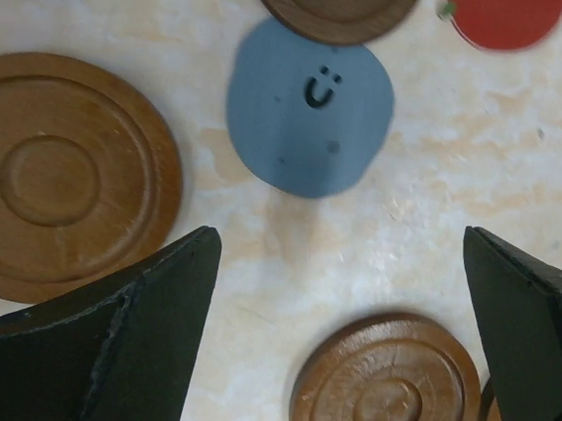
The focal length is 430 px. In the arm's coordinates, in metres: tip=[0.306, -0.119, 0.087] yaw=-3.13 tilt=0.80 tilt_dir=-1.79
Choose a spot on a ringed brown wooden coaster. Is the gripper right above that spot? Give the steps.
Ringed brown wooden coaster: pixel (389, 370)
Where the gripper would land: (306, 207)
Error right in the picture: about 0.044 m
Error up in the picture: about -0.090 m
Picture right, in the arm's axes = (cos(yaw), sin(yaw)) = (cos(-3.13), sin(-3.13)) = (-1.000, -0.012)
Picture up, in the arm's axes = (-sin(yaw), cos(yaw)) = (0.012, -1.000)
Move = error right * picture right + error up * picture up = 0.044 * (-1.000, -0.012) + (-0.090) * (0.012, -1.000) = (-0.045, 0.089) m
New position = tip + move = (0.306, -0.119) + (-0.045, 0.089) = (0.261, -0.030) m
Length of the move = sqrt((-0.045)^2 + 0.089^2) = 0.100 m
Lined up (within 0.02 m)? 0.100 >= 0.02, so no
